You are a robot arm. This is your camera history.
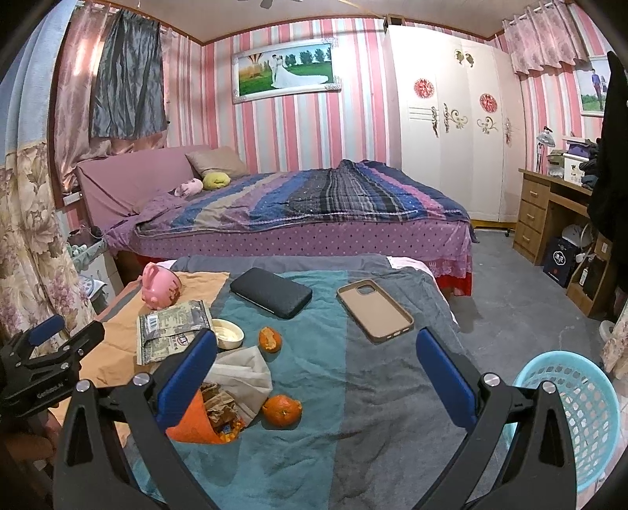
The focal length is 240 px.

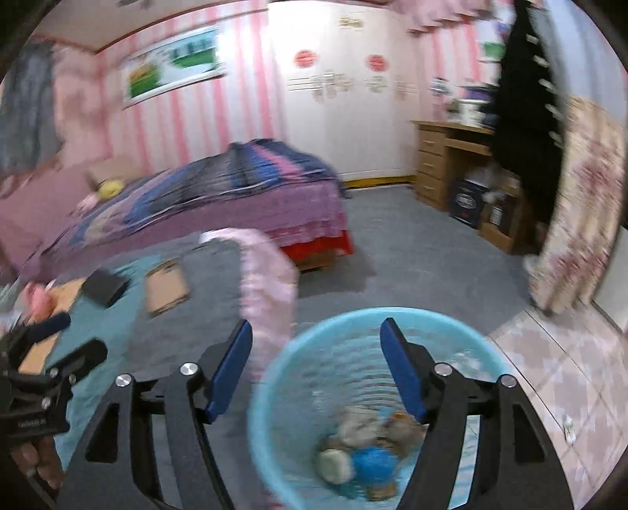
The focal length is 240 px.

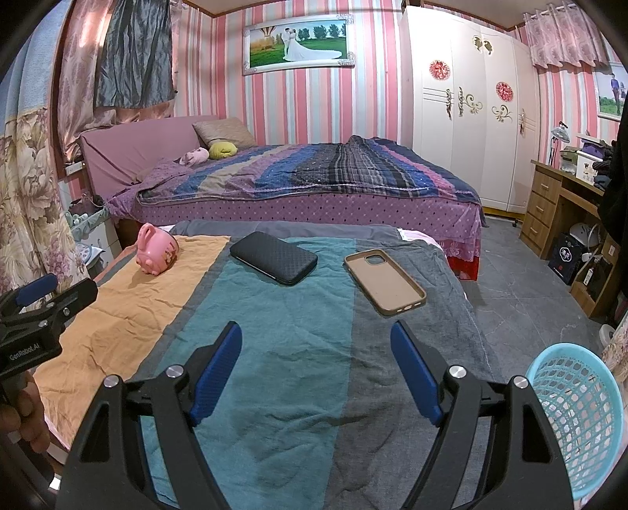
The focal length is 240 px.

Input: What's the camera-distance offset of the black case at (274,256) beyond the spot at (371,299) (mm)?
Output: The black case at (274,256) is farther by 88 mm.
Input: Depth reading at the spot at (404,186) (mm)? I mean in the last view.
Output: Depth: 883 mm.
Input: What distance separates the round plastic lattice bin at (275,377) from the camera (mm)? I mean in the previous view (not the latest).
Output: 214 mm or so.
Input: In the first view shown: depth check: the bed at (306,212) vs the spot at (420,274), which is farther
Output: That's the bed at (306,212).
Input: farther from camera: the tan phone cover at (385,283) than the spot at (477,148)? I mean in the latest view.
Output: No
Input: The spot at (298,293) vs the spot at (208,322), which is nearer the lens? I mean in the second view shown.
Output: The spot at (208,322) is closer to the camera.
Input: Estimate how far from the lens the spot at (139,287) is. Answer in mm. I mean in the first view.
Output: 485 mm from the camera.
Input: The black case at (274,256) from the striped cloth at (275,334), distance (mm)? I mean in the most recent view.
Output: Looks like 157 mm.
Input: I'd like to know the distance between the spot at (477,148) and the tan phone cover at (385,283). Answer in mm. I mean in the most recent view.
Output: Somewhere around 2329 mm.
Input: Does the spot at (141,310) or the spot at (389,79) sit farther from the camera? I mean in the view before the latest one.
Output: It's the spot at (389,79).
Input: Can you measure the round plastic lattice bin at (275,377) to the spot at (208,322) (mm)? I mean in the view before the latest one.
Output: Best guess: 120 mm.
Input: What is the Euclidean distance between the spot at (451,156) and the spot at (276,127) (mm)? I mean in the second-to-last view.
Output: It comes to 1939 mm.
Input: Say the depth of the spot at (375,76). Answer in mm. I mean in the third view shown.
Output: I'd say 2101 mm.
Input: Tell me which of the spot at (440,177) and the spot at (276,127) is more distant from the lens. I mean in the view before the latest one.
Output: The spot at (276,127) is farther.
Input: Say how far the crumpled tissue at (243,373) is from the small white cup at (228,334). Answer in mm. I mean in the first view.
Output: 102 mm or so.
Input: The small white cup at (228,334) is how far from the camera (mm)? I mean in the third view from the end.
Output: About 333 mm from the camera.
